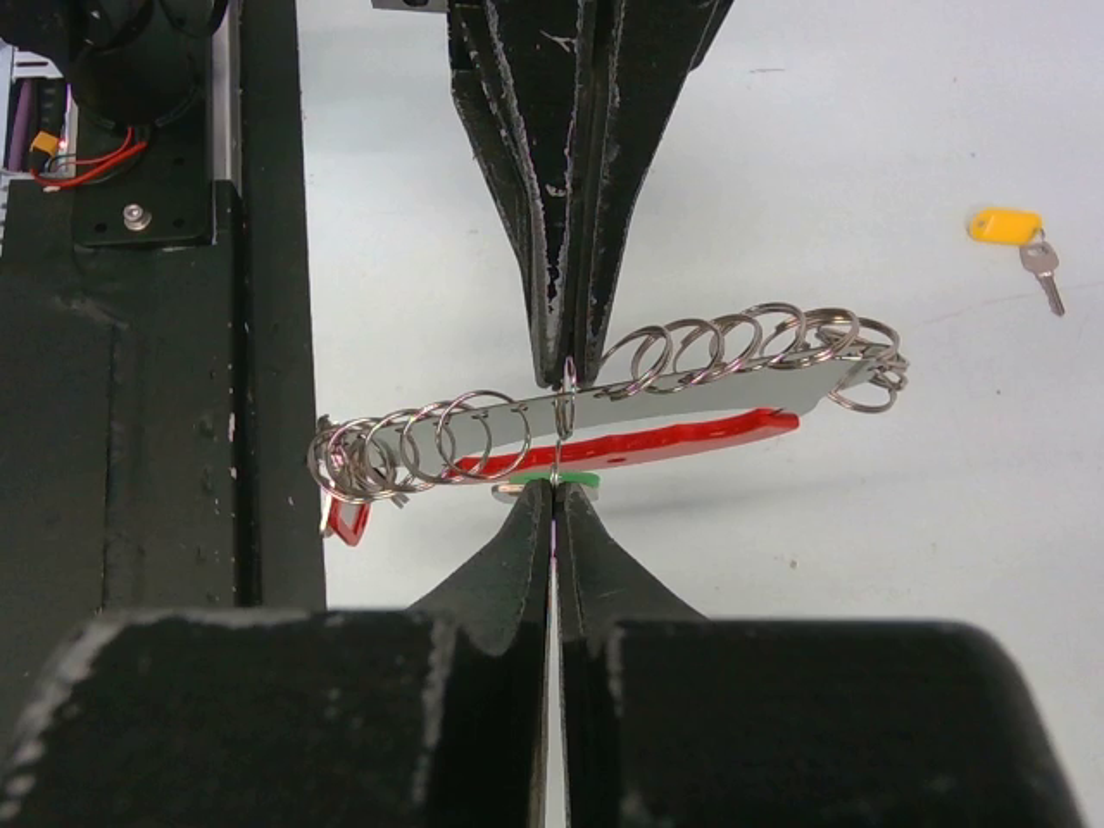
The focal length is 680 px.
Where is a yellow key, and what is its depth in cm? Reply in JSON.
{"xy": [997, 225], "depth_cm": 44.2}
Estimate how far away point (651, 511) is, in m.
0.368
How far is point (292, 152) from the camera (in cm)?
41.1
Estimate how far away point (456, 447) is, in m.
0.165
